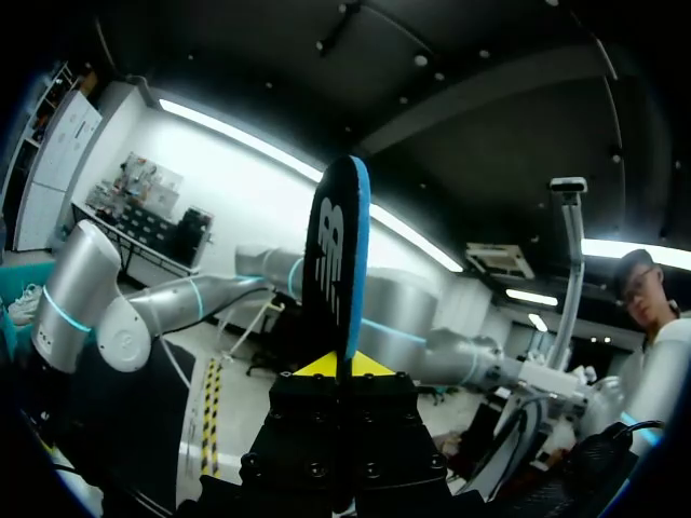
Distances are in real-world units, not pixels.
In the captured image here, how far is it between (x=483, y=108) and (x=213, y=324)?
4.15 meters

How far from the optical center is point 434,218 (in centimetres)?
368.3

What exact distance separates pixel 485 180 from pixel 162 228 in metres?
4.04

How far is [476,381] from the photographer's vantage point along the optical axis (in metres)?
0.41

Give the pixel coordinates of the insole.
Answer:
[336, 254]

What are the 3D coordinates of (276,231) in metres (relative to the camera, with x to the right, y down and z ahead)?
(-0.942, -0.456, 2.927)

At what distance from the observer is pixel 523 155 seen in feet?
5.68

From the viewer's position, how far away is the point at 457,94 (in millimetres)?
1267

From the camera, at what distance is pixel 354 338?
0.11 metres

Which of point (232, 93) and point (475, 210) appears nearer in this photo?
point (232, 93)

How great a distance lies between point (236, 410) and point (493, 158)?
360.2 cm

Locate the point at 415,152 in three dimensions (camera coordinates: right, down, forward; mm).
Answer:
(910, -1521, 2707)

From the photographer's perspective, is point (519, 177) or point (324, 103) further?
point (324, 103)

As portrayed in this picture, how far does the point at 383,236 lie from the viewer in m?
3.67

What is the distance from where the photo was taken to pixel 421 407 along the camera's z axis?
9.310 feet

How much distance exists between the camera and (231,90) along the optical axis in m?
2.17

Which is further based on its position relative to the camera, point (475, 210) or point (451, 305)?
point (451, 305)

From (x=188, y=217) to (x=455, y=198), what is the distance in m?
3.69
